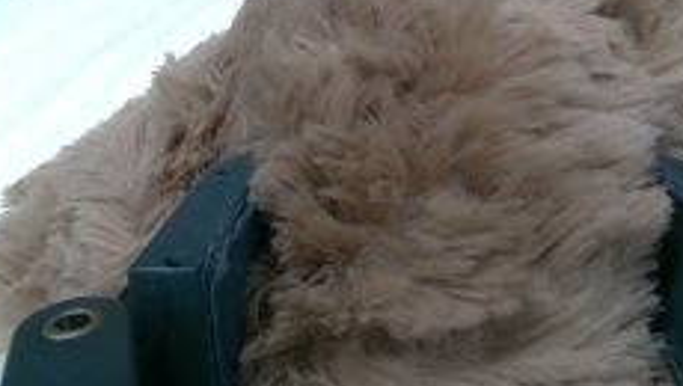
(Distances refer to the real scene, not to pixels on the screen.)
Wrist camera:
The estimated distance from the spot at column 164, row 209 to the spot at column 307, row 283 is 3 cm.
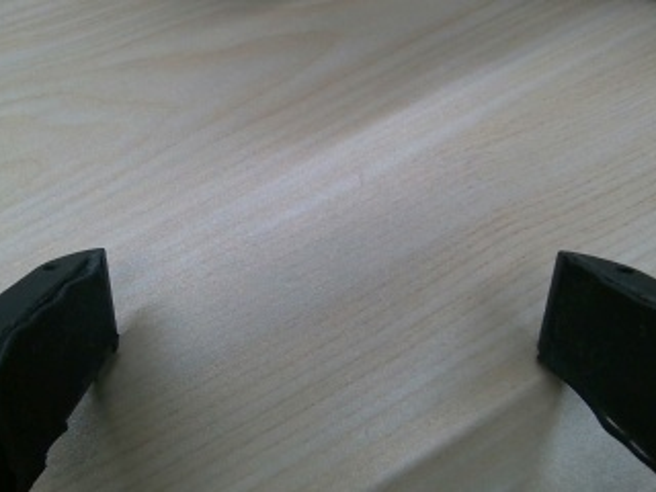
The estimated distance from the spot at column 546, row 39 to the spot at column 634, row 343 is 11 cm.
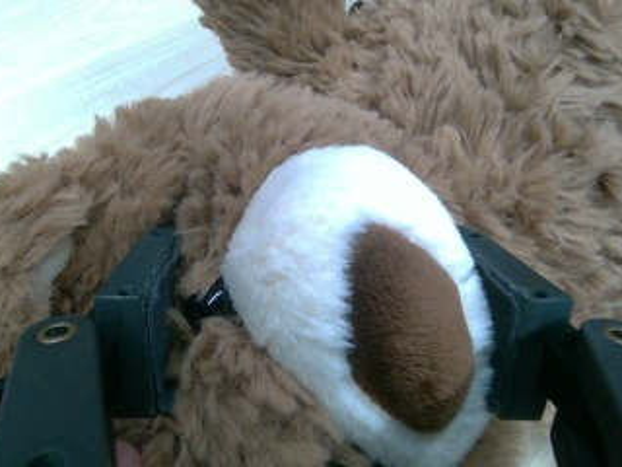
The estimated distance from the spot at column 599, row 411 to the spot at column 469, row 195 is 6 cm.
